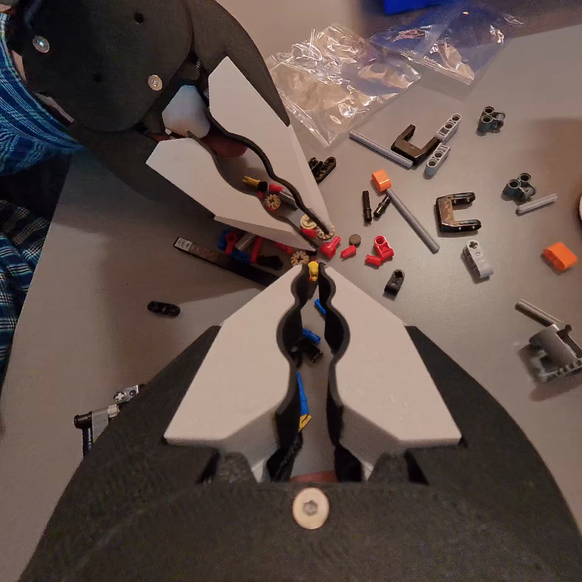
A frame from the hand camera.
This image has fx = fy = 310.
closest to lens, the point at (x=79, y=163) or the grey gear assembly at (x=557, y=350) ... The grey gear assembly at (x=557, y=350)
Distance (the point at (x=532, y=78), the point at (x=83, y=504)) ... 32.8 cm
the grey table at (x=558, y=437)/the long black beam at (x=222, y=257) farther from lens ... The long black beam
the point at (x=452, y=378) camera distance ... 7.4 cm
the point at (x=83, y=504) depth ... 5.5 cm
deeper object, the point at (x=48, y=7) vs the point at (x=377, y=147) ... The point at (x=377, y=147)
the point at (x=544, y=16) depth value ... 22.9 cm
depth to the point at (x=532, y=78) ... 21.3 cm
